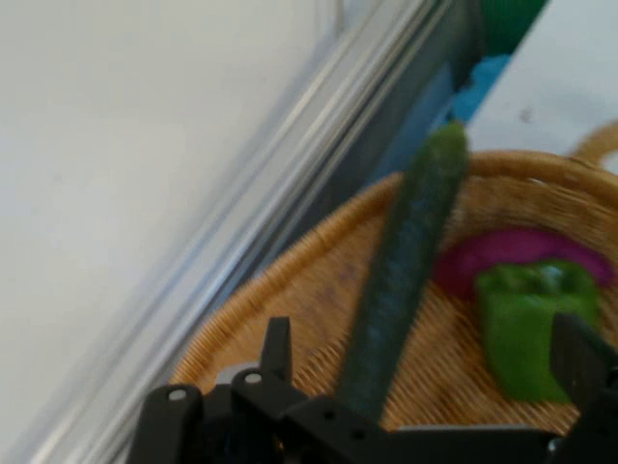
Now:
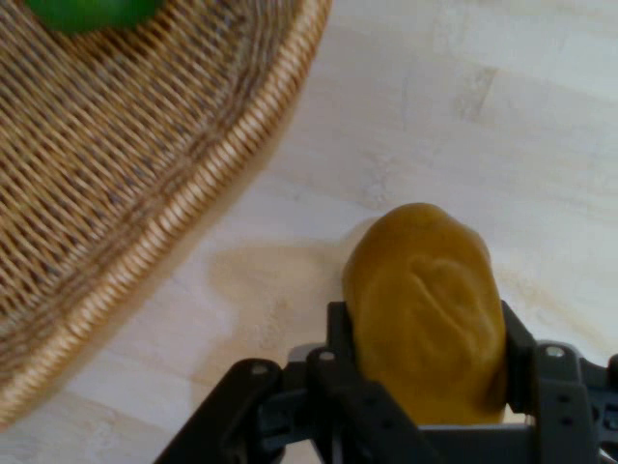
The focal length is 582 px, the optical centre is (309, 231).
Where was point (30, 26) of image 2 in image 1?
[461, 371]
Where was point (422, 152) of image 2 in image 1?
out of view
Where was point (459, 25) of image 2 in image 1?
out of view
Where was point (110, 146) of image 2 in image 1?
out of view
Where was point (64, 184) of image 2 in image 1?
out of view
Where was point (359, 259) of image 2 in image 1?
out of view
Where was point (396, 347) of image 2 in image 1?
out of view
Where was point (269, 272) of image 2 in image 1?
out of view
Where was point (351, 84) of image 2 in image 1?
out of view
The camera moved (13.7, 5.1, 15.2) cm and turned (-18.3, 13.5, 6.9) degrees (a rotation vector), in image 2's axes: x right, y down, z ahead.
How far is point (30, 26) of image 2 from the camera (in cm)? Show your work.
Same point in image 1: (461, 371)
Lens distortion: small
With the camera's turn undone = (461, 371) rotated by (18.3, -13.5, -6.9) degrees = (322, 170)
Disparity in x = 322 − 30 = 292 px
Pixels from centre = 322 − 309 = 13 px
Depth = (focal length × move right − pixels from centre × move ahead) ÷ disparity = (582 × 13.7 − 13 × 15.2) ÷ 292 = (7973.4 − 197.6) ÷ 292 = 7775.8 ÷ 292 = 26.6 cm
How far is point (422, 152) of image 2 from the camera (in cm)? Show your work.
Same point in image 1: out of view, so can't triangulate
Estimated depth ≈ 25.1 cm
